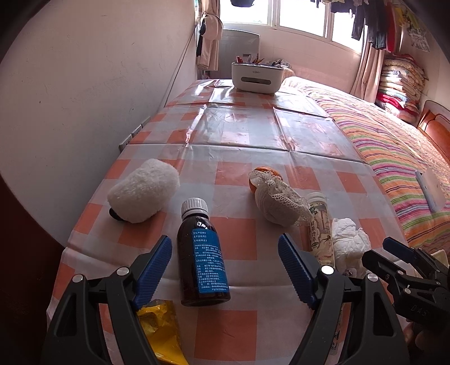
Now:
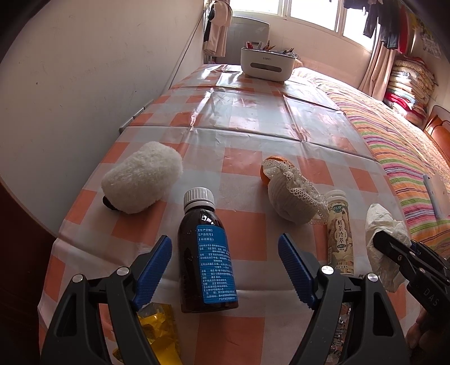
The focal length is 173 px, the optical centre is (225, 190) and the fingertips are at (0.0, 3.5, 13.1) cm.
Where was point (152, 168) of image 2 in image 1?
[153, 182]
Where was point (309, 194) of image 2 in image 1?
[290, 198]
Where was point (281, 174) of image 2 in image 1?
[264, 182]
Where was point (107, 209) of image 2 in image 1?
[113, 220]
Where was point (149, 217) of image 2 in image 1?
[151, 225]
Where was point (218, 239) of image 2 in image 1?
[211, 240]
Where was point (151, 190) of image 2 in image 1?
[152, 201]
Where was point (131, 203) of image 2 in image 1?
[135, 214]
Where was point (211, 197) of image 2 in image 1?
[204, 206]
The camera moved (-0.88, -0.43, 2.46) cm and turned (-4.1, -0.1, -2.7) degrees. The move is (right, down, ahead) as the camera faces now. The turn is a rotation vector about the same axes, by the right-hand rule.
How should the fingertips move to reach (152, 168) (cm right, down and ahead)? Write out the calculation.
Same point in image 1: (153, 182)
Lens distortion: small
With the camera's turn undone = (153, 182) rotated by (4.1, 0.1, 2.7) degrees = (154, 166)
Shift in x = 154 − 152 = 2 px, too small to triangulate
Depth ≈ 16.3 cm
Right of the camera ≈ -7.3 cm
Down from the camera ≈ -2.3 cm
From the fingertips = (right, down, depth) − fingertips = (-7.3, -2.3, 16.3) − (0.0, 3.5, 13.1) = (-7.3, -5.8, 3.2) cm
Between the fingers? no
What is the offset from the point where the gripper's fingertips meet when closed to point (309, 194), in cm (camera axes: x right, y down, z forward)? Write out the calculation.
Same point in image 1: (290, 198)
Lens distortion: too large to triangulate
Depth ≈ 14.8 cm
Right of the camera ≈ 7.9 cm
Down from the camera ≈ 0.3 cm
From the fingertips = (right, down, depth) − fingertips = (7.9, 0.3, 14.8) − (0.0, 3.5, 13.1) = (7.9, -3.2, 1.7) cm
Between the fingers? no
